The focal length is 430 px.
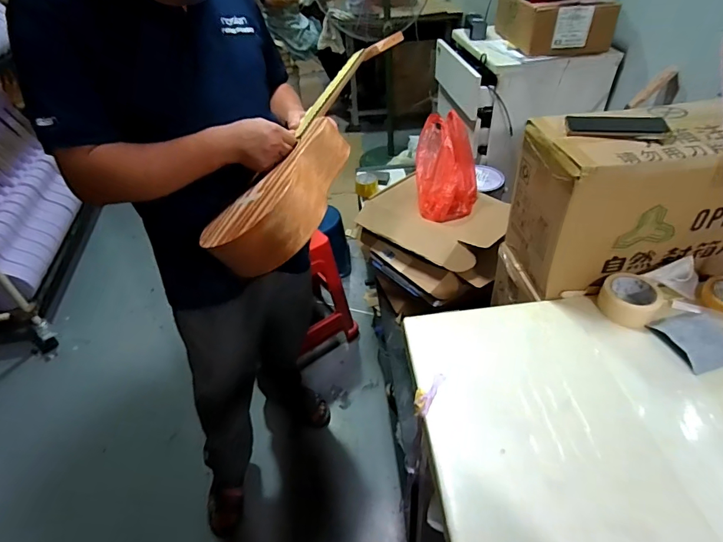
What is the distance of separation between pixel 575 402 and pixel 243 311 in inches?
27.45

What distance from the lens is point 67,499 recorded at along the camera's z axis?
1.41 meters

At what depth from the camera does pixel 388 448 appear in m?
1.37

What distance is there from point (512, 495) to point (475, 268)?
621 millimetres

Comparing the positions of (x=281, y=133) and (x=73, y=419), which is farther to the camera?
(x=73, y=419)

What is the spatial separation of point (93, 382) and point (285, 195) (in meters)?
1.47

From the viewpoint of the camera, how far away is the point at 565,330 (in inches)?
30.30

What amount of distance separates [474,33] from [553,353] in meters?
1.09

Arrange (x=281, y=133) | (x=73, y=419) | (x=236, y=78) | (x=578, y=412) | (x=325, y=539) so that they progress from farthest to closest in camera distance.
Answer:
(x=73, y=419), (x=325, y=539), (x=236, y=78), (x=281, y=133), (x=578, y=412)

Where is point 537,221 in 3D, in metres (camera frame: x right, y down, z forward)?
(0.343, -0.096, 0.823)

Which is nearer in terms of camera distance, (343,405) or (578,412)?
(578,412)

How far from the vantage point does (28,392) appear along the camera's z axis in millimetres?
1697

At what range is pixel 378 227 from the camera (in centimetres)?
119.6

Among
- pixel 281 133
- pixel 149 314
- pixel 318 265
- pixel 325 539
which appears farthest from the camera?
pixel 149 314

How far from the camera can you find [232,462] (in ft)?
4.18

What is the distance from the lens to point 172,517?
1277mm

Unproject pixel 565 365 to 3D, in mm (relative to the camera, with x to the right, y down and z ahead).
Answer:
(347, 160, 714)

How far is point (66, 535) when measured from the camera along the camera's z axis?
1317 mm

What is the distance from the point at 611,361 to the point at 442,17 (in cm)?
226.0

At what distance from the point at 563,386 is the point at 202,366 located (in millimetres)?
801

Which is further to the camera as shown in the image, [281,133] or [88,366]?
[88,366]

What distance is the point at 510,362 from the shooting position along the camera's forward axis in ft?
2.41

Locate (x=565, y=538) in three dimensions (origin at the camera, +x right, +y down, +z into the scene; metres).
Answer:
(0.255, 0.332, 0.525)
